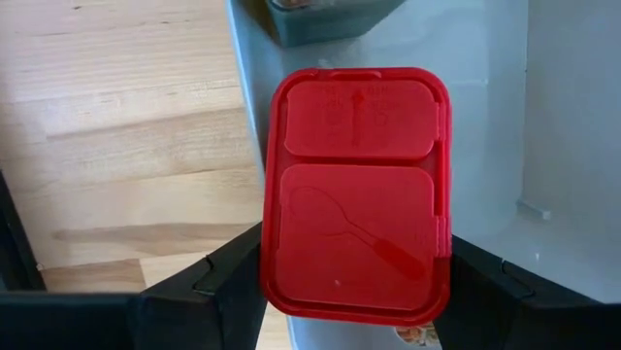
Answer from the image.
Input: How much jaw opening does the lid at (356,241) require?
Output: ~4.5 cm
Input: I'd like the distance from the camera to the lid at (356,241).
Output: ~7.6 cm
